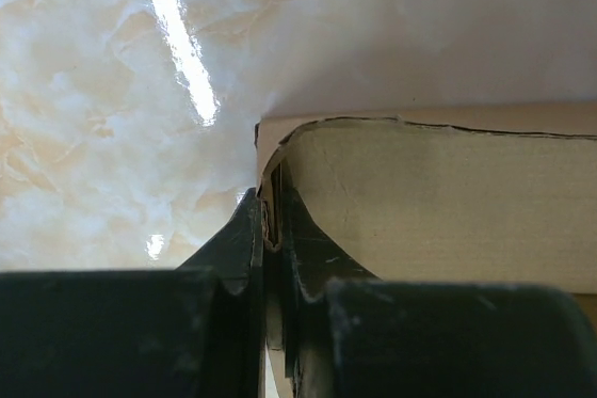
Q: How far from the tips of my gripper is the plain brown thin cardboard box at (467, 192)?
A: 6.6 cm.
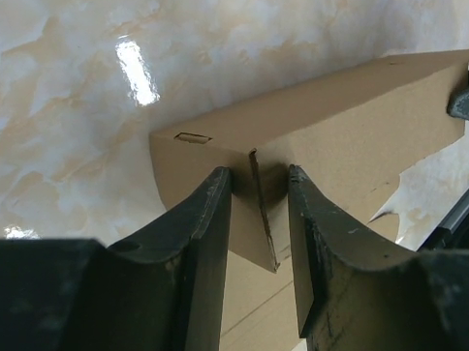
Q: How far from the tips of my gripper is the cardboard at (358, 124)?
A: 5.6 cm.
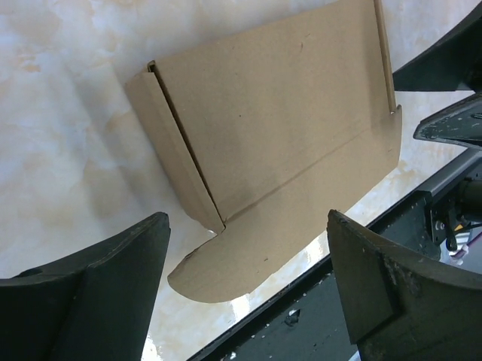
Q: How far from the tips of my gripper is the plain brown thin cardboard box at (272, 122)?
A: 5.9 cm.
